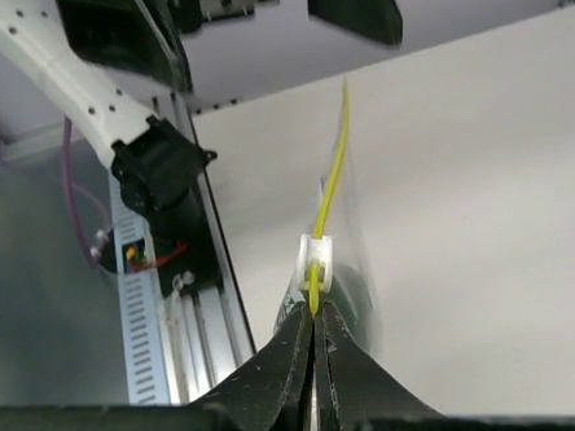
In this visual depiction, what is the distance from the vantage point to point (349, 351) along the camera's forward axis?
0.331 feet

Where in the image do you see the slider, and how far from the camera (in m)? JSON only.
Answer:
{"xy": [319, 253], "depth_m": 0.153}

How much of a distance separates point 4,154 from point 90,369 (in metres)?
0.436

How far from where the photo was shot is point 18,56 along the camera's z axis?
0.505 metres

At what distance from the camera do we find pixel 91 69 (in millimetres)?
519

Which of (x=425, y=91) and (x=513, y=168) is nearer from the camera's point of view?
(x=513, y=168)

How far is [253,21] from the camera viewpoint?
0.805m

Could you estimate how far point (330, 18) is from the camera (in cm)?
24.1

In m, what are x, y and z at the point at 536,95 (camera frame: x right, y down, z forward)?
(0.358, -0.173, 0.709)

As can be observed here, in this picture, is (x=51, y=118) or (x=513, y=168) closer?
(x=513, y=168)

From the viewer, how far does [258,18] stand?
80.5cm

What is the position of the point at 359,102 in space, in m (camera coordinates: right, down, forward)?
(0.108, -0.168, 0.761)

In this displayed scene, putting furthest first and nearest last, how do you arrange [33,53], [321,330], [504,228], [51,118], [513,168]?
[51,118], [513,168], [504,228], [33,53], [321,330]

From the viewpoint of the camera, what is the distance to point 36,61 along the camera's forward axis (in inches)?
19.69

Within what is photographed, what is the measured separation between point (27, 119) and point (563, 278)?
2.564 feet

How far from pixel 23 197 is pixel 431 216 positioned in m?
0.561

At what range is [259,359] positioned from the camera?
9.8cm

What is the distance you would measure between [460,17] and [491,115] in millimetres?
293
